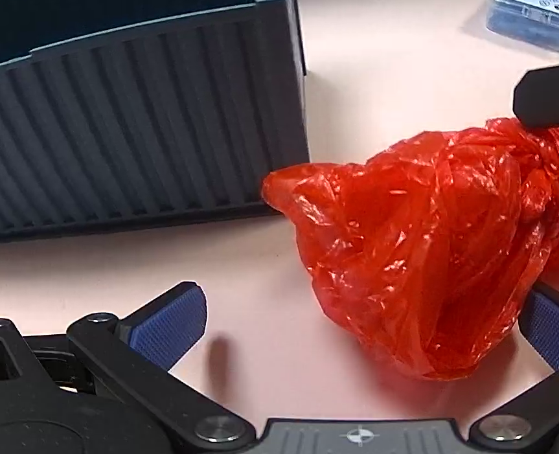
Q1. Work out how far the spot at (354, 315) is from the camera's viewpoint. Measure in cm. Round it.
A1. Looks like 12 cm.

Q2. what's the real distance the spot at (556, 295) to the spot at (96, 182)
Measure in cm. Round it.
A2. It comes to 17 cm.

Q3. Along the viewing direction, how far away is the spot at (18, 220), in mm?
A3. It's 209 mm away.

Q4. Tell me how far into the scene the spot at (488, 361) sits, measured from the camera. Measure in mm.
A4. The depth is 146 mm.

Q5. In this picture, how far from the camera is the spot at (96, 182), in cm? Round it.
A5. 19 cm from the camera.

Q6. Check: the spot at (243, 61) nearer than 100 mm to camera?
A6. No

